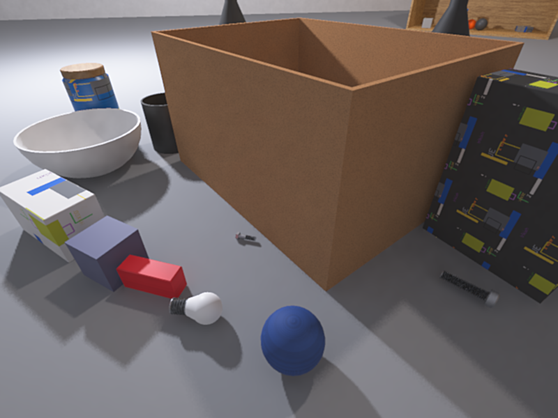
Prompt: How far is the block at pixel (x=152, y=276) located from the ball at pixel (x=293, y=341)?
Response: 6.7 inches

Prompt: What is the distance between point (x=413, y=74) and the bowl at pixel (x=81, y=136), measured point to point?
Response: About 24.6 inches, straight-line.

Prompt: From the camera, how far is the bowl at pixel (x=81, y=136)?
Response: About 24.0 inches from the camera.

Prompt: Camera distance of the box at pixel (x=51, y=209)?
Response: It's 14.0 inches away.

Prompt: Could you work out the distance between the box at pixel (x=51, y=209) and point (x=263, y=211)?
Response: I'd say 9.8 inches.

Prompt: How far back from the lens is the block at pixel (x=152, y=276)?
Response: Roughly 12.6 inches.

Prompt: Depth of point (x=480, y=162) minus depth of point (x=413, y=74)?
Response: Something like 3.3 inches.

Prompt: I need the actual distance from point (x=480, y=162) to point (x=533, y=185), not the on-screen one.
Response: roughly 2.1 inches

